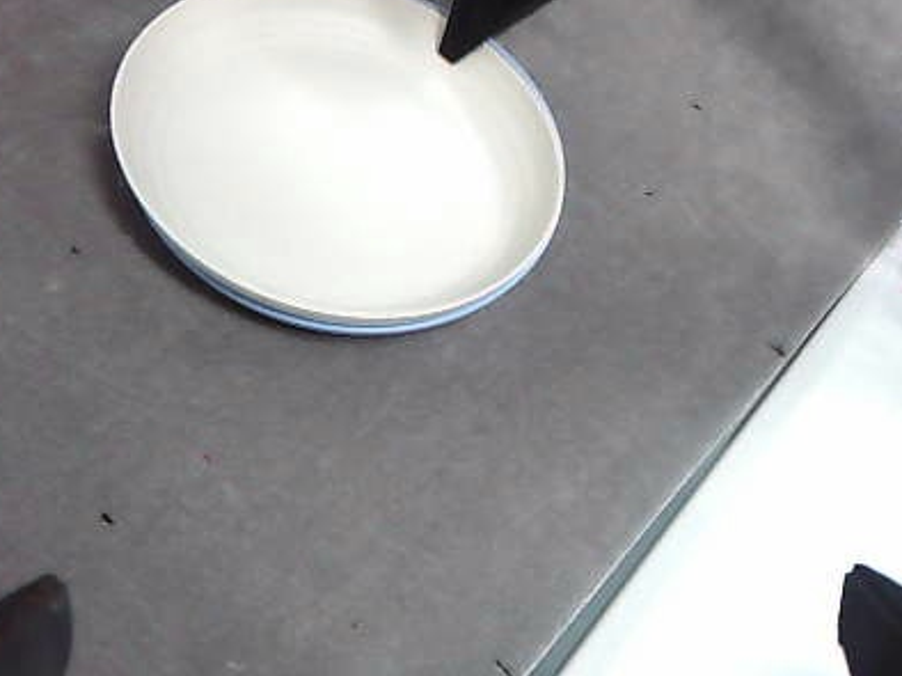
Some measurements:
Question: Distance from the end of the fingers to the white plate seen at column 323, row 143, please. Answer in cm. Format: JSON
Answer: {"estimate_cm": 40.0}

